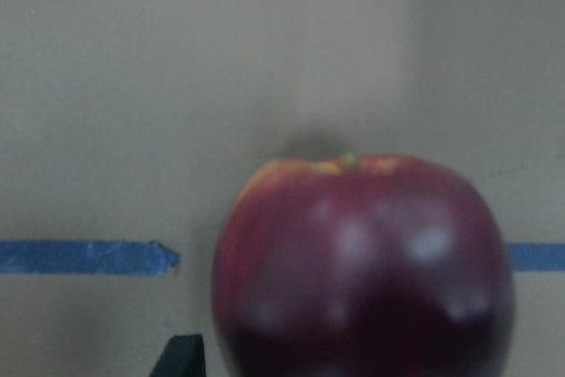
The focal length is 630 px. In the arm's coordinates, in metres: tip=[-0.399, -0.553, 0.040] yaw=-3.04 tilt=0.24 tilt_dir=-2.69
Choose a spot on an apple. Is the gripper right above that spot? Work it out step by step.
Apple: pixel (362, 287)
Where the gripper would land: (379, 328)
Offset right in the image ≈ -0.005 m
Offset up in the image ≈ 0.012 m
Image right, in the arm's axes = (cos(yaw), sin(yaw)) = (cos(-3.04), sin(-3.04)) = (-0.995, -0.101)
Image up, in the arm's axes = (-sin(yaw), cos(yaw)) = (0.101, -0.995)
Move = offset right × image right + offset up × image up = -0.005 × (-0.995, -0.101) + 0.012 × (0.101, -0.995) = (0.006, -0.011) m
New position = tip + move = (-0.399, -0.553) + (0.006, -0.011) = (-0.393, -0.564) m
Distance to move = √(0.006² + (-0.011)²) = 0.013 m
Lined up (within 0.02 m)? 0.013 < 0.02, so yes
